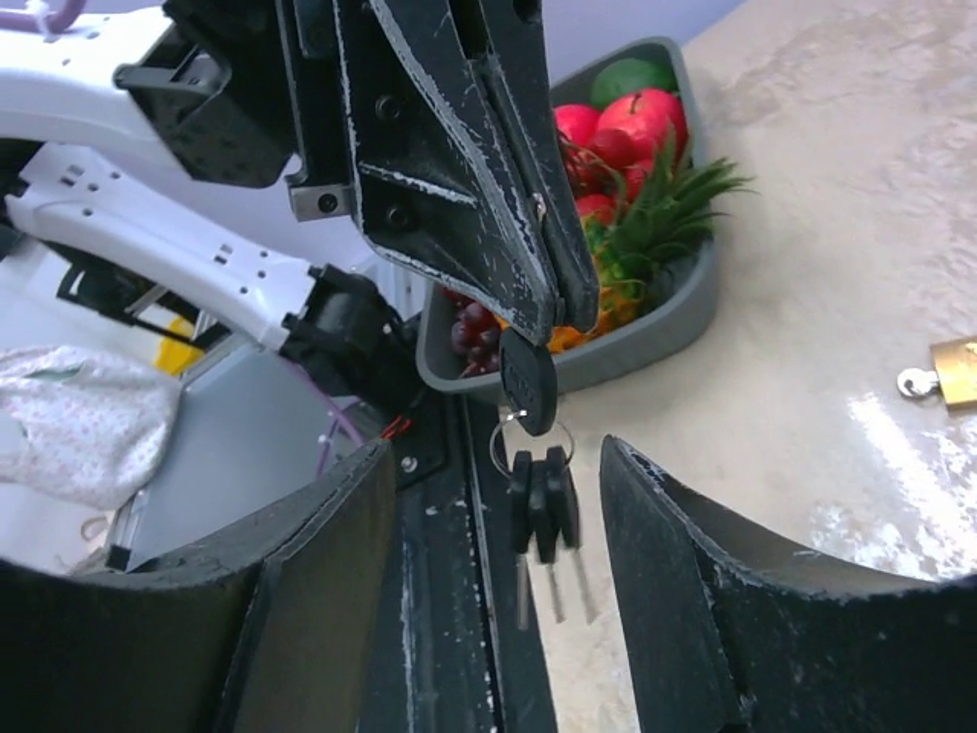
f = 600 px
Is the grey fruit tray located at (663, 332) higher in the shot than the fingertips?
yes
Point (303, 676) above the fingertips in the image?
no
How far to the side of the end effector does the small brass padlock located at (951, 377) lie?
right: 23.6 centimetres
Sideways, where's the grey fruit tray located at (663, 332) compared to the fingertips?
right: 10.7 centimetres
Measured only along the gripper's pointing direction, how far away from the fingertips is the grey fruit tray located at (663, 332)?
19.1 centimetres
